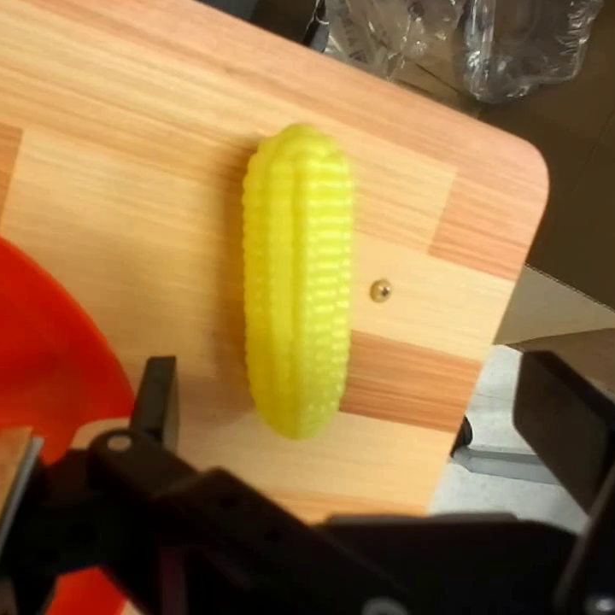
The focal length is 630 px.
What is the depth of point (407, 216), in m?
0.207
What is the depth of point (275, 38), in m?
0.178
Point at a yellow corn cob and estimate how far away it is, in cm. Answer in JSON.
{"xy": [298, 184], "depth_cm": 16.7}
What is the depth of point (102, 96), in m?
0.169
